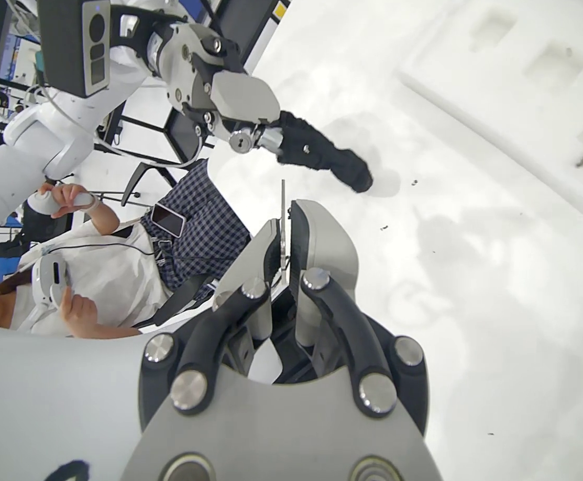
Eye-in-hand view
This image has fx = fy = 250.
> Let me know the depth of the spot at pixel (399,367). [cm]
The distance from the camera to the spot at pixel (399,367) comes out to 6.9 cm.
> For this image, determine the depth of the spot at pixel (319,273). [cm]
Relative to the camera, the spot at pixel (319,273) sits at a depth of 9.1 cm.
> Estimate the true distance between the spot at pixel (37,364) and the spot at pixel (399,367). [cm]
From the spot at pixel (37,364) to the spot at pixel (399,367) it is 38.4 cm.
